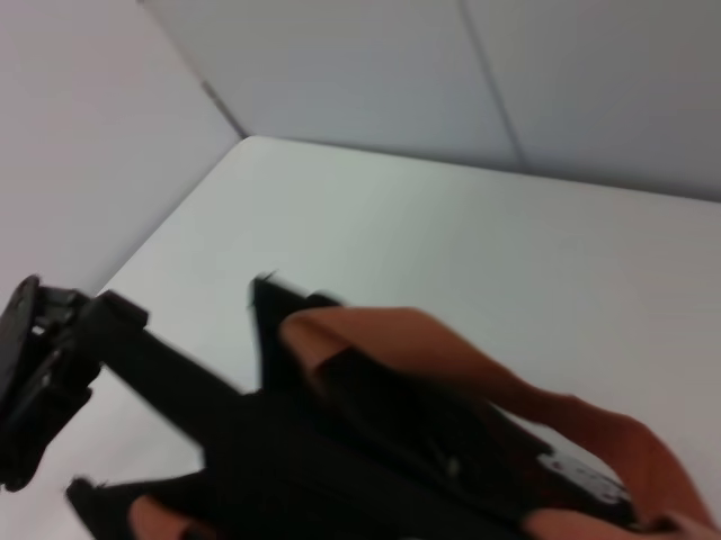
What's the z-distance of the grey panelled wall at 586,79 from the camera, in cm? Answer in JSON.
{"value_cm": 43.6}
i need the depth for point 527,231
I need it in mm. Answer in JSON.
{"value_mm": 507}
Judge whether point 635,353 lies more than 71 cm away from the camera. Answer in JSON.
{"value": false}
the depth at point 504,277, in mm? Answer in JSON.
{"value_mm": 489}
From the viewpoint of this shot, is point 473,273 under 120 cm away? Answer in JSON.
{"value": true}
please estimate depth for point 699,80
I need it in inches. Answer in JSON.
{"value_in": 15.2}
